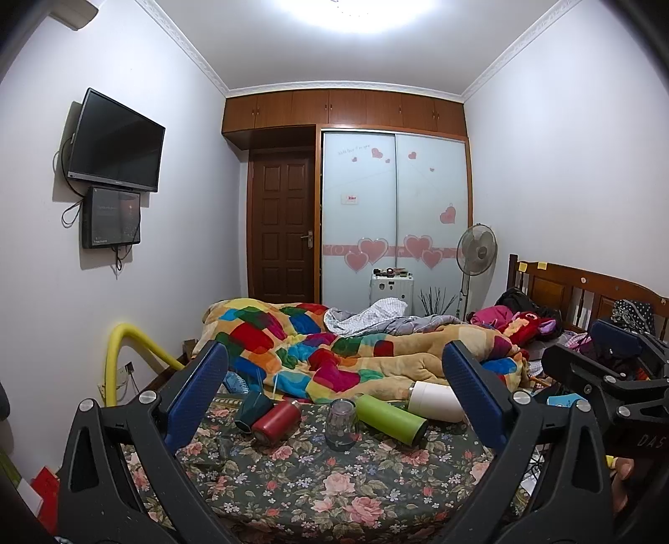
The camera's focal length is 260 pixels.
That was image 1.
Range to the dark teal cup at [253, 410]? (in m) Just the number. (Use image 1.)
0.479

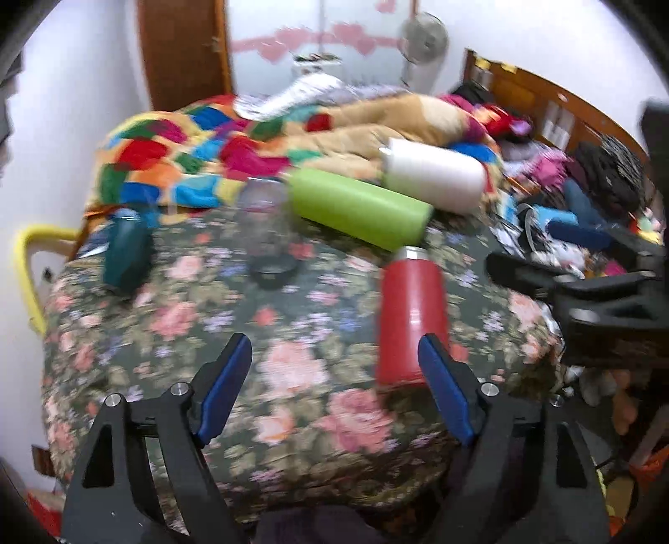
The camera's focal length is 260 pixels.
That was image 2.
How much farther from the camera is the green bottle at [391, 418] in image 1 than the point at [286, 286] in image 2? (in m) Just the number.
0.189

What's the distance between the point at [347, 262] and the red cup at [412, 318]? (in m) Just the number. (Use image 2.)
0.120

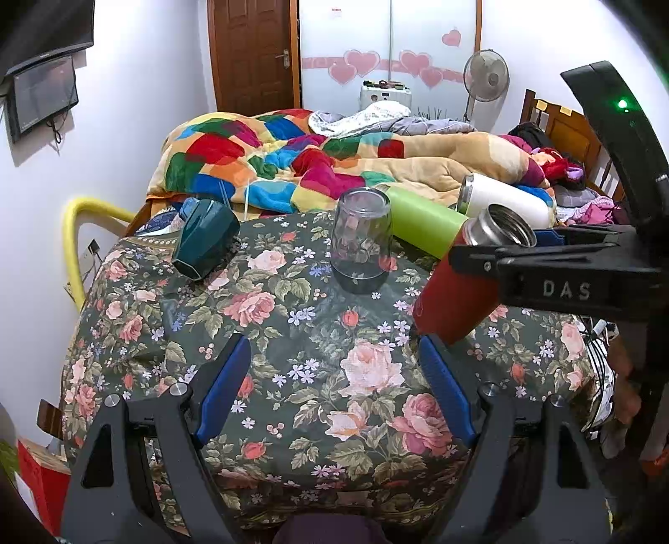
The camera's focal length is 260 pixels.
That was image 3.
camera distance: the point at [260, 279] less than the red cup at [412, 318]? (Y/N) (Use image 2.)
N

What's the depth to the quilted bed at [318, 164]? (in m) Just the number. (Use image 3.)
0.610

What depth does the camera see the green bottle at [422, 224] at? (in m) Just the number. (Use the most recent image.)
0.288

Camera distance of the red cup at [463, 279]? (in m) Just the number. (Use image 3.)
0.152

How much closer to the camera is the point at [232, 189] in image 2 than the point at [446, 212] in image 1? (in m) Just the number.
1.865

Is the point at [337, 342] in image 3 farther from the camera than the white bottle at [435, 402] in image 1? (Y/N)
N

